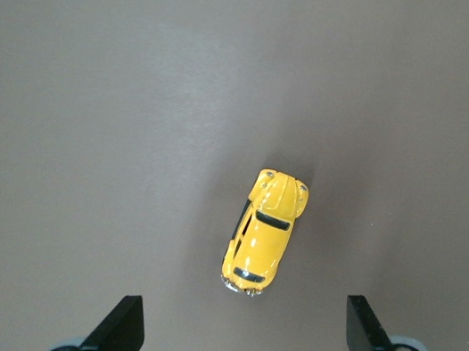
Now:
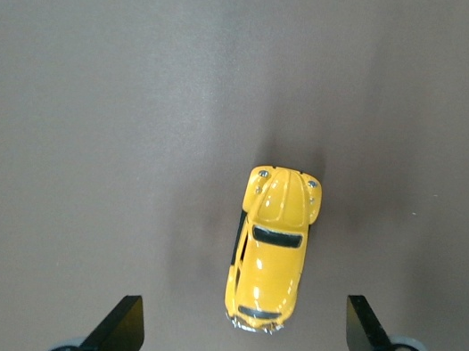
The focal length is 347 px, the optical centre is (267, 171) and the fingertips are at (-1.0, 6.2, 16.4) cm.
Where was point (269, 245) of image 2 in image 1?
[266, 225]
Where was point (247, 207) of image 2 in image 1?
[253, 196]
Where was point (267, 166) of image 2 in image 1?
[272, 169]
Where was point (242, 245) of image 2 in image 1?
[245, 223]
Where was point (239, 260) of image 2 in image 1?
[241, 234]
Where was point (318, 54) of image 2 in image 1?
[323, 93]
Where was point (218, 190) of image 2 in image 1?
[232, 181]
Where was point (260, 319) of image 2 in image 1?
[247, 281]
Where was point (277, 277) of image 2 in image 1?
[266, 251]
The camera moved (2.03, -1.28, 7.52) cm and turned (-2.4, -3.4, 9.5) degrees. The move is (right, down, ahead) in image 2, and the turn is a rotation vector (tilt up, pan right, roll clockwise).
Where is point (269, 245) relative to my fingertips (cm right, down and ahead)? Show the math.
Match in image 1: (266, 225)
Lens distortion: small
Without the rotation = (266, 225) rotated by (2.4, 3.4, -9.5) degrees = (294, 208)
Parallax in y = 208 - 245 = -37 px
Pixels from centre = 208 - 171 = 37 px
Depth = (focal length * move down - pixels from centre * move ahead) / parallax = (347 * (-1.28) - 37 * 7.52) / (-37) = (-444.16 - 278.24) / (-37) = -722.4 / (-37) = 19.5 cm
Right of the camera = (x - centre x) * depth / focal length = (269 - 267) * 19.5 / 347 = 0.1 cm
Down from the camera = (y - centre y) * depth / focal length = (245 - 171) * 19.5 / 347 = 4.2 cm
Offset = (right, down, depth) - fingertips = (0.1, 4.2, 19.5) - (-1.0, 6.2, 16.4) = (1.1, -2.0, 3.1) cm
Between the fingers? no
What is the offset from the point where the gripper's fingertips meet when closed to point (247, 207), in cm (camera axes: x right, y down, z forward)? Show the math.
Match in image 1: (253, 196)
Lens distortion: small
Without the rotation = (253, 196) rotated by (2.4, 3.4, -9.5) degrees = (277, 182)
Parallax in x = 277 - 247 = 30 px
Pixels from centre = 277 - 267 = 10 px
Depth = (focal length * move right - pixels from centre * move ahead) / parallax = (347 * 2.03 - 10 * 7.52) / 30 = (704.41 - 75.2) / 30 = 629.21 / 30 = 21.0 cm
Right of the camera = (x - centre x) * depth / focal length = (247 - 267) * 21.0 / 347 = -1.2 cm
Down from the camera = (y - centre y) * depth / focal length = (207 - 171) * 21.0 / 347 = 2.2 cm
Offset = (right, down, depth) - fingertips = (-1.2, 2.2, 21.0) - (-1.0, 6.2, 16.4) = (-0.2, -4.0, 4.6) cm
Between the fingers? no
